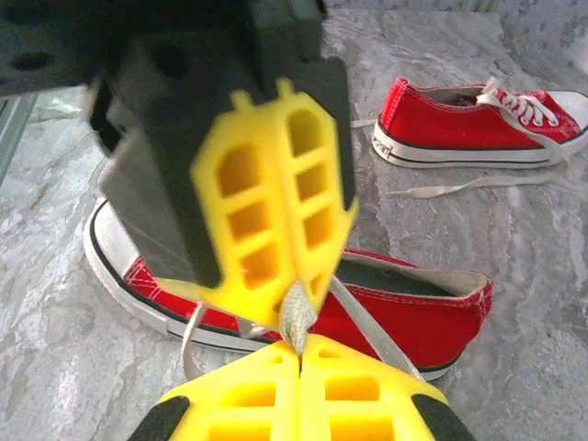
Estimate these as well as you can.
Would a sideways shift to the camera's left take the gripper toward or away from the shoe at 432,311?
away from
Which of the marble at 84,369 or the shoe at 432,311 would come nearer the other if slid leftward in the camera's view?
the shoe
